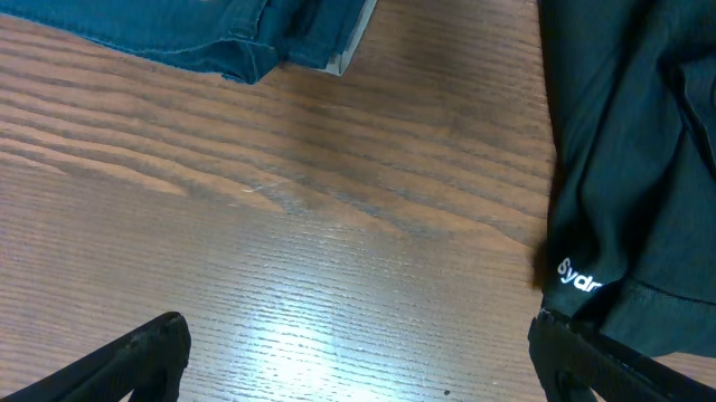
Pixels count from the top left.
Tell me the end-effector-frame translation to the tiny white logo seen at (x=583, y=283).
right by 12.0 centimetres / down by 5.2 centimetres / forward by 8.4 centimetres
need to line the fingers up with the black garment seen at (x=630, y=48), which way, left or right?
right
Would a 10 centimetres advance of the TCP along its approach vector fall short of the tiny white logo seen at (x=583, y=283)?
no
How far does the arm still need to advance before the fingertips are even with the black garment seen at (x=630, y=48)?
15.4 centimetres
